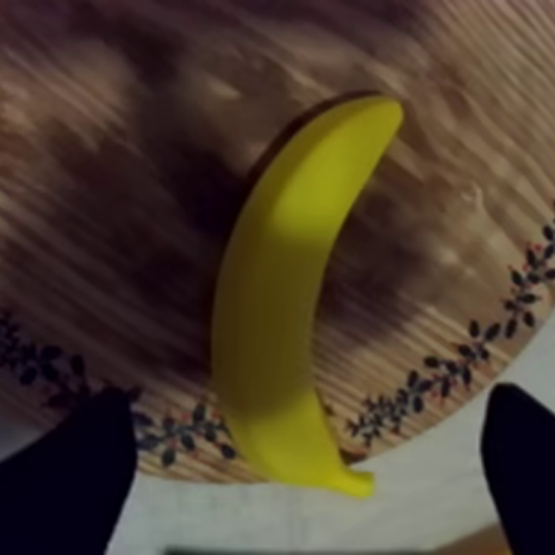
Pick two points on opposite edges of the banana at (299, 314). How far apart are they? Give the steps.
Real span ≈ 12.2 cm
Edges: (286, 483), (315, 117)
Apparent span = √((315 − 286)² + (483 − 117)²) = 367 px
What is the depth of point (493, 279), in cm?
22.9
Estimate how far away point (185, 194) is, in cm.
18.5
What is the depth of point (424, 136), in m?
0.209
